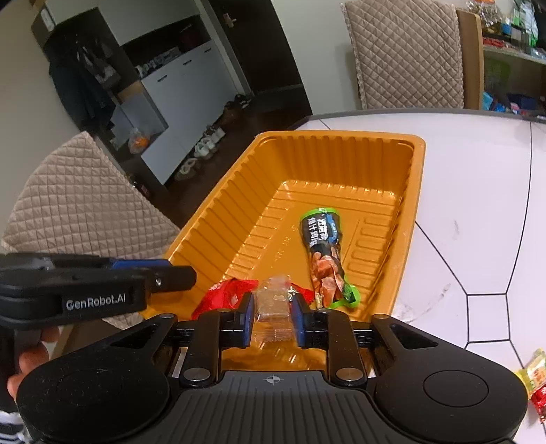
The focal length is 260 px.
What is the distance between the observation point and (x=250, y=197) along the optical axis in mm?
324

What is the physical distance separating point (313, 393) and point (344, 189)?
291mm

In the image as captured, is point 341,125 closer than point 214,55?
Yes

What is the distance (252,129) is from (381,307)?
2.332m

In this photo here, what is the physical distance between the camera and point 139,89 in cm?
168.7

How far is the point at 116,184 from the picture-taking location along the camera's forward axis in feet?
2.395

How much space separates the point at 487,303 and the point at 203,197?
1.815 metres

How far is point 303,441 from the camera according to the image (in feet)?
0.113

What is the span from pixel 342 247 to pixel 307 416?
9.09 inches

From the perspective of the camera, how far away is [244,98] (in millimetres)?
2750

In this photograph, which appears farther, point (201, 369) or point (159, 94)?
point (159, 94)

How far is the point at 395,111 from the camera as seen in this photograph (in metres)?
0.407

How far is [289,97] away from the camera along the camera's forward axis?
2.509 meters

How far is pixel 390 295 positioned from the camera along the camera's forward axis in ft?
0.487

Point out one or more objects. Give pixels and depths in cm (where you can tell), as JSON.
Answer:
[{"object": "clear-wrapped brown biscuit", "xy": [273, 305]}, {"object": "long pack", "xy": [324, 253], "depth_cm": 23.2}, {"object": "red candy pack", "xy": [224, 295], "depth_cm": 23.1}]

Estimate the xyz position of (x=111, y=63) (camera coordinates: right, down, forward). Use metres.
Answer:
(-1.296, -1.305, 1.519)

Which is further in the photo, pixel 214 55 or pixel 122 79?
pixel 214 55

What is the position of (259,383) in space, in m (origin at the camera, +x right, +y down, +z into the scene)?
(-0.003, 0.038, 0.053)
